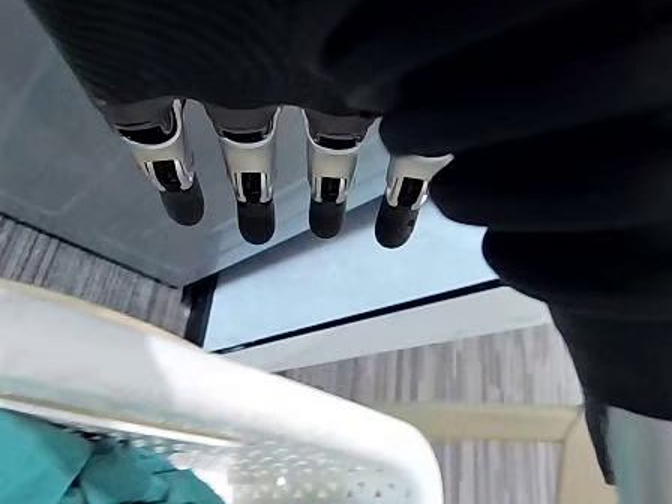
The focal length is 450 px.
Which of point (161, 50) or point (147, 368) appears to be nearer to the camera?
point (161, 50)

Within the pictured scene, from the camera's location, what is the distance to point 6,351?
0.114 meters

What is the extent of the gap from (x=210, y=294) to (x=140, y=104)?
76.5 centimetres

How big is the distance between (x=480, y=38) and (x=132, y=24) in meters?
0.051

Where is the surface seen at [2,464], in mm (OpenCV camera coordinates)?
(-98, 62, 130)

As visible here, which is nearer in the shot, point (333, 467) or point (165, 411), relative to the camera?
point (165, 411)

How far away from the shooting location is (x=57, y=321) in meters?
0.122

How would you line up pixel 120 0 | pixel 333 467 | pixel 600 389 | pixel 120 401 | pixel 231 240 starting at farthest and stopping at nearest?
1. pixel 231 240
2. pixel 333 467
3. pixel 120 401
4. pixel 600 389
5. pixel 120 0

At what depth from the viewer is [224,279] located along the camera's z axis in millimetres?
836

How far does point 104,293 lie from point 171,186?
640mm

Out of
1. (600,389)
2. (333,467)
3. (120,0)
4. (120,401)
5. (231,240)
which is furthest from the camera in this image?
(231,240)

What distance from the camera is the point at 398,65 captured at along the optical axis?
66 mm

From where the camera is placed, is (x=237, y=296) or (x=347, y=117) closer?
(x=347, y=117)

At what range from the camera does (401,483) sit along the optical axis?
0.190 m

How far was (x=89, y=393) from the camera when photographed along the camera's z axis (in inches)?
4.87

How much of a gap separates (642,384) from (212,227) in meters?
0.657

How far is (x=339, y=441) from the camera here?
0.596ft

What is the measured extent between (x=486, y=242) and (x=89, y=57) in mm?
77

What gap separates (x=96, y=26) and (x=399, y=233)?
0.119m

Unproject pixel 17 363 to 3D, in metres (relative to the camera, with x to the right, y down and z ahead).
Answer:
(-0.081, 0.029, 0.115)

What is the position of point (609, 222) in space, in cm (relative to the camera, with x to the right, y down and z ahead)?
(3.6, -0.4, 6.0)

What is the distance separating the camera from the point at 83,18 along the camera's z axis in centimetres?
7.2

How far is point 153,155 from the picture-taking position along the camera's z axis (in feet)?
0.419
